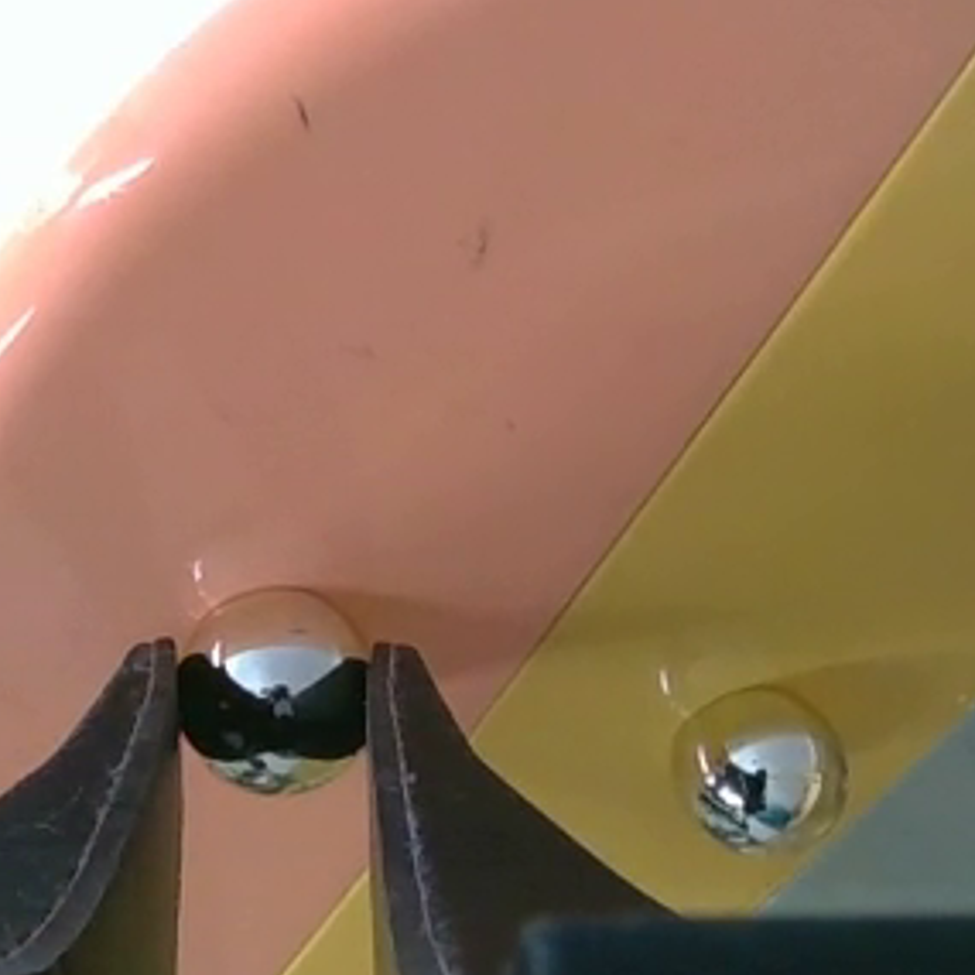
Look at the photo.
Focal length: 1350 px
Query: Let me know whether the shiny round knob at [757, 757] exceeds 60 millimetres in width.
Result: no
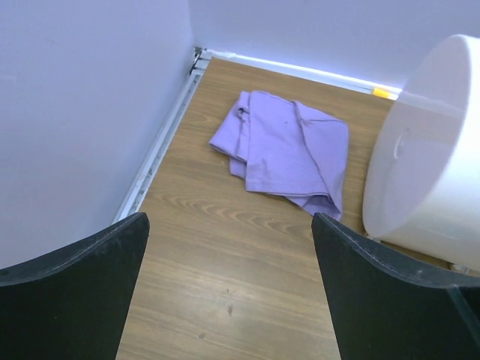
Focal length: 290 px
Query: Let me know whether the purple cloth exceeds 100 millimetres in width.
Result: yes
